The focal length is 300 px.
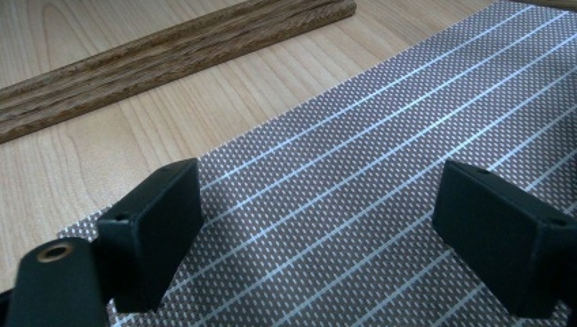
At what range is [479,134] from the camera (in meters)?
0.116

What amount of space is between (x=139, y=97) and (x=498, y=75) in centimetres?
15.8

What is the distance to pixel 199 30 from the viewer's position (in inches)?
5.46

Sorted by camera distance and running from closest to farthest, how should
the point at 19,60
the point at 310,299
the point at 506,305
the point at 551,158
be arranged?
the point at 506,305 < the point at 310,299 < the point at 551,158 < the point at 19,60

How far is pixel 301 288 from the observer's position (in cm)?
9.1

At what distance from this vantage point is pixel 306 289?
90 millimetres

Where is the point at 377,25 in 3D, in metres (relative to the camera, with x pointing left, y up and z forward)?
(-0.045, 0.070, 0.147)

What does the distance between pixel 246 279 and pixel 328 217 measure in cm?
3.3

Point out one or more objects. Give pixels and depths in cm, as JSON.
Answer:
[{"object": "wooden strip", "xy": [157, 55], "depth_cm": 13.2}]

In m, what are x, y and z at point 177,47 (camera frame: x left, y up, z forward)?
(0.050, 0.053, 0.134)

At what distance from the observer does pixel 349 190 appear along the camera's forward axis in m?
0.105

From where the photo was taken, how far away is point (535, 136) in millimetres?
115

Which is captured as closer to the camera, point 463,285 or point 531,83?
point 463,285

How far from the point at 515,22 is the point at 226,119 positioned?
15.0 cm

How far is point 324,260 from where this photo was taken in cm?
9.4

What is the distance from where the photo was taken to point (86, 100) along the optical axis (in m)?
0.121

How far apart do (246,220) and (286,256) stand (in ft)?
0.060

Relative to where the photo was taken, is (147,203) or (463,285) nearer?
(147,203)
